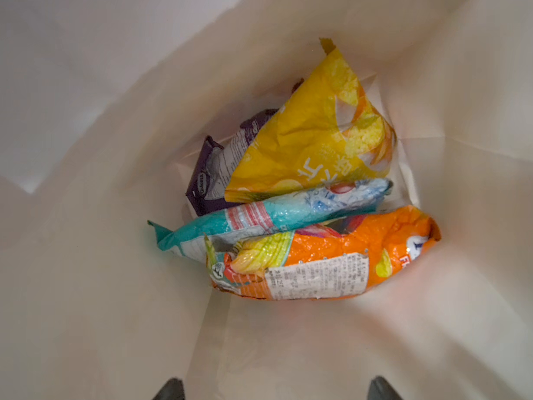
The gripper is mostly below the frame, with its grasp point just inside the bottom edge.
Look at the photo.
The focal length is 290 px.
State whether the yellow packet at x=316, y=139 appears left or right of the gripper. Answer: right
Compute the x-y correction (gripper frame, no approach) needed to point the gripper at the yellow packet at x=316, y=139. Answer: 1.2 inches right and 1.7 inches up
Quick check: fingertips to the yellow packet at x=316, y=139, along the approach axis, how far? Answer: about 5.7 inches
